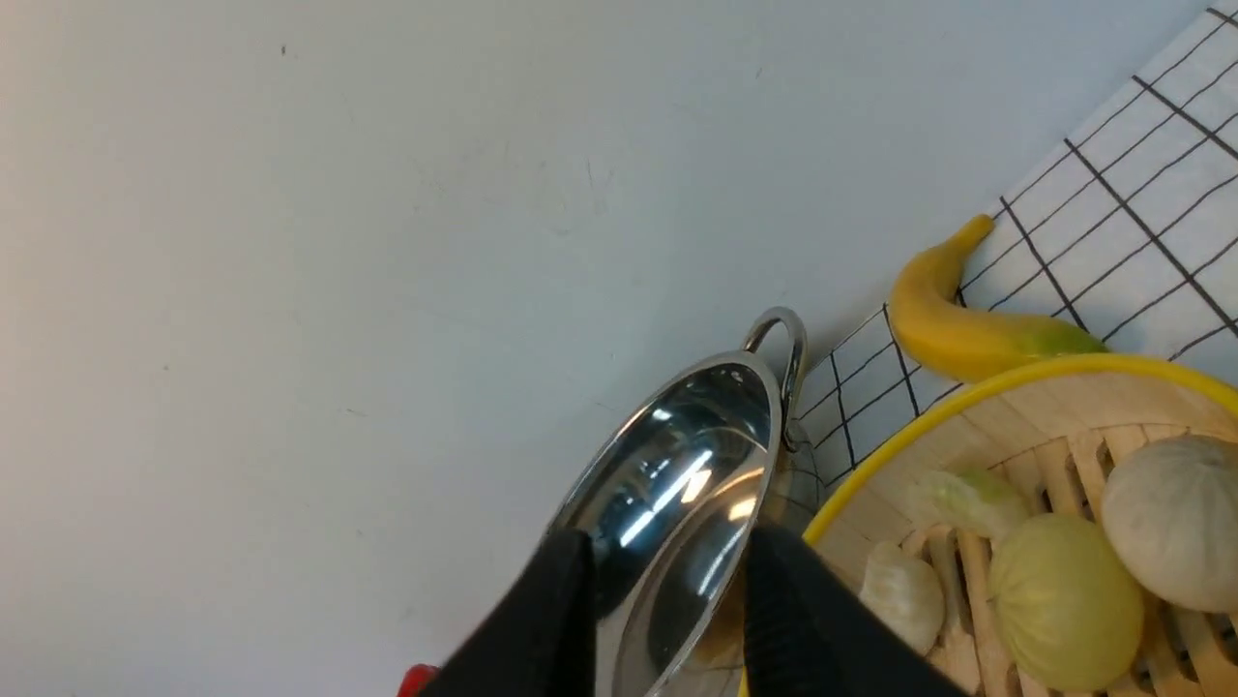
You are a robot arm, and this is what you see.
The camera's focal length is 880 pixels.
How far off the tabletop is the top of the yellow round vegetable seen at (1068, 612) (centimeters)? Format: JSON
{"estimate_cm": 6.7}
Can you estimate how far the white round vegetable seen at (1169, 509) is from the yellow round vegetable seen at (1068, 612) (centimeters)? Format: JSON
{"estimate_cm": 4.1}
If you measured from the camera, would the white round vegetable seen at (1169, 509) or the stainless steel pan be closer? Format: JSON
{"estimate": "white round vegetable"}
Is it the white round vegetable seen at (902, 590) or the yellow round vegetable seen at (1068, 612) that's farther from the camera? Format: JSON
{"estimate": "white round vegetable"}
